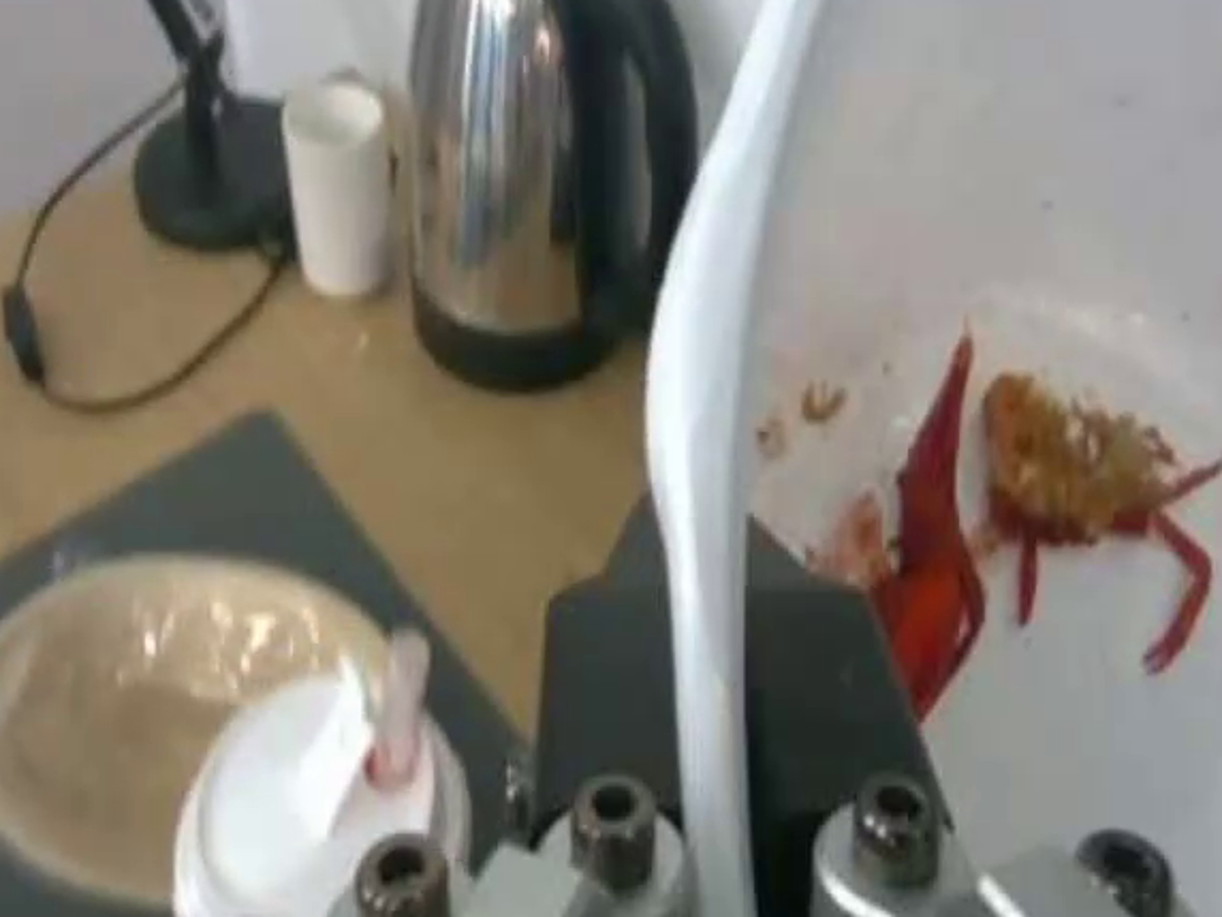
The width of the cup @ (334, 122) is 7 cm.
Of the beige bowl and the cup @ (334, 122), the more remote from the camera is the cup.
